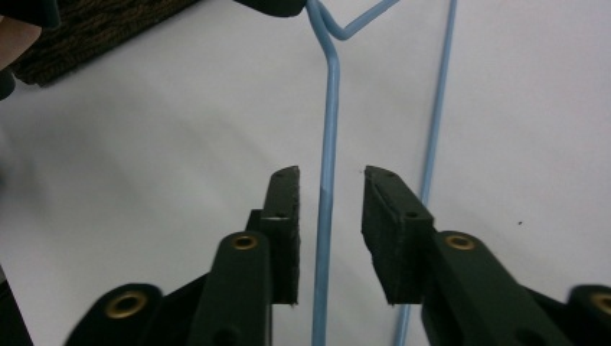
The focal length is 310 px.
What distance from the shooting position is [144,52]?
0.24m

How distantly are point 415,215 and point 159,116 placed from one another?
0.19 metres

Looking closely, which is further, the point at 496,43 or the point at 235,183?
the point at 496,43

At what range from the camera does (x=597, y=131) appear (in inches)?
7.27

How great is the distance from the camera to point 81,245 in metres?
0.17

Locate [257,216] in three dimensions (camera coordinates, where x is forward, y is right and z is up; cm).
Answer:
(8.5, -1.3, -1.2)

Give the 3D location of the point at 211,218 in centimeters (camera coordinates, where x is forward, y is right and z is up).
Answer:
(17.5, -5.2, -2.6)

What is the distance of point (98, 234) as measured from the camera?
175 millimetres

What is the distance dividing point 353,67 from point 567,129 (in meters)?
0.14

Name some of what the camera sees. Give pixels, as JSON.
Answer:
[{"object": "hanger", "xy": [330, 130]}]

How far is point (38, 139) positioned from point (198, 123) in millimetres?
109

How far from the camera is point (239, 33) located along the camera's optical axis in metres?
0.24

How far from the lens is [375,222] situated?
90 millimetres

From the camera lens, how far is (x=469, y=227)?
0.536 feet

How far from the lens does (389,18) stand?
242mm

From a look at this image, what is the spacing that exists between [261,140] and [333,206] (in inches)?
2.47

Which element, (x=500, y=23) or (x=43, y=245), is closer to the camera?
(x=43, y=245)

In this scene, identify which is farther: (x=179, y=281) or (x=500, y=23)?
(x=500, y=23)
